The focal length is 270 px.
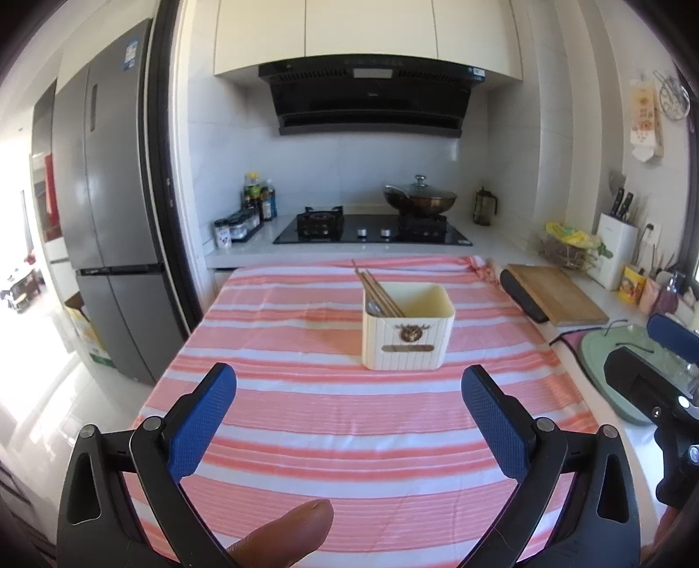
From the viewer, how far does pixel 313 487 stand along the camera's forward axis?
29.2 centimetres

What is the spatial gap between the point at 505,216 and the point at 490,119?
1.783 ft

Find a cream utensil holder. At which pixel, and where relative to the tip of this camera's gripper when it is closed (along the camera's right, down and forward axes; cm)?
[408, 334], offset (10.5, 4.3, 31.7)

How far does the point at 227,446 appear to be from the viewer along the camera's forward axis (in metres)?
0.34

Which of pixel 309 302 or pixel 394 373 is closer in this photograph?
pixel 394 373

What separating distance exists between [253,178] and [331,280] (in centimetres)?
78.2

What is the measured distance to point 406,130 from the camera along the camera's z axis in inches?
43.48

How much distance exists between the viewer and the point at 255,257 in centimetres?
89.6

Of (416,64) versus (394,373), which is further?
(416,64)

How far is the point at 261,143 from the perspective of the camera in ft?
4.00

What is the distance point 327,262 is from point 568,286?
774mm

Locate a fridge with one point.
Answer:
(109, 218)

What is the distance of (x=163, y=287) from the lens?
905mm

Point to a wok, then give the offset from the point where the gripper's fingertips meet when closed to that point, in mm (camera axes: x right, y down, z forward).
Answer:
(419, 201), offset (274, -365, 824)

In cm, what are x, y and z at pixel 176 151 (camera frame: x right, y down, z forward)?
(-54.8, -44.2, 65.6)

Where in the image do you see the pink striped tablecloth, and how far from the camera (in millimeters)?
[306, 410], 414 millimeters

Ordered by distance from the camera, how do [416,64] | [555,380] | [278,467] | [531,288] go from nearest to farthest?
[278,467], [555,380], [531,288], [416,64]

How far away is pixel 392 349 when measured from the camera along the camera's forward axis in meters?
0.47

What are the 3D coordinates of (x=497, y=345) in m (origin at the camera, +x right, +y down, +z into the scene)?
(0.338, 0.127, 0.528)

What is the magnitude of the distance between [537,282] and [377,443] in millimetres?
624

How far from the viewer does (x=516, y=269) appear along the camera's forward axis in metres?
0.71
